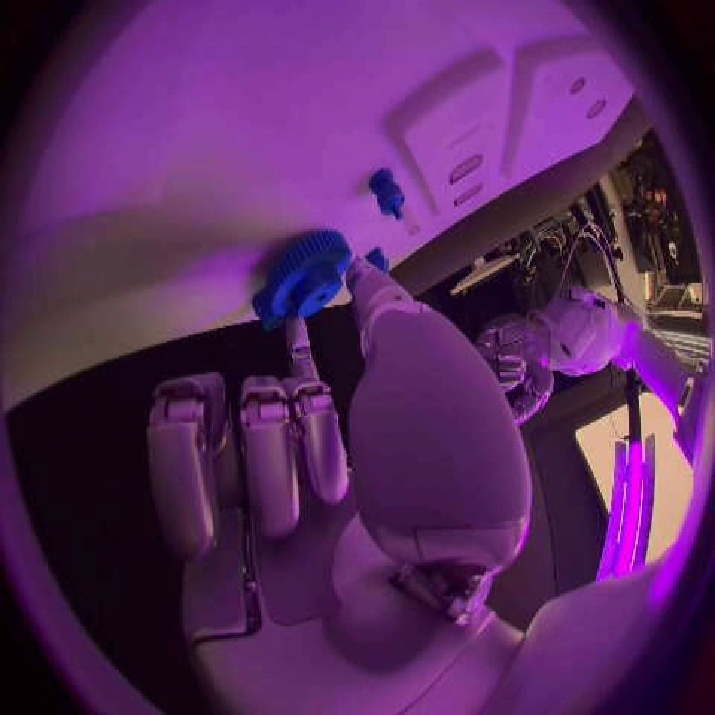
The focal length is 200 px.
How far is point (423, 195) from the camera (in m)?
0.113
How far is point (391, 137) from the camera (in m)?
0.064
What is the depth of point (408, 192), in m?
0.106
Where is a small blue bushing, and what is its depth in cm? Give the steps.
Location: (309, 274)
Edges: (263, 321), (344, 240)
Apparent span = sqrt((344 - 263)**2 + (321 - 240)**2) = 115 px
Actual span ~ 7.2 cm
Depth = focal length * actual span / apparent span = 200 * 7.2 / 115 = 12.5 cm
